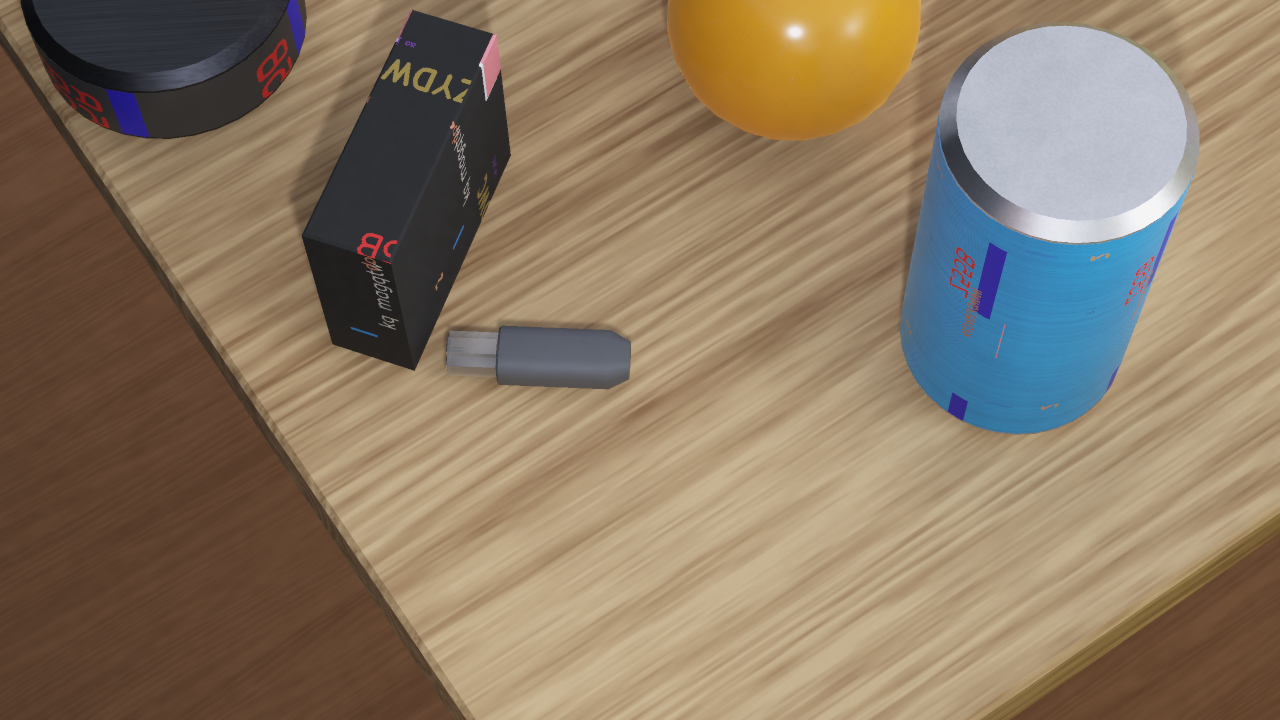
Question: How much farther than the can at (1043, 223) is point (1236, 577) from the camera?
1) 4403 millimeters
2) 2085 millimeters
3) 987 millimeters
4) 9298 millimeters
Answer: 3

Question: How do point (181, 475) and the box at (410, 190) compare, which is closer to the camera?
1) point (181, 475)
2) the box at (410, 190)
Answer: 2

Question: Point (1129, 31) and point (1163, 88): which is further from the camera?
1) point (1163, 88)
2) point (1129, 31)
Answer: 2

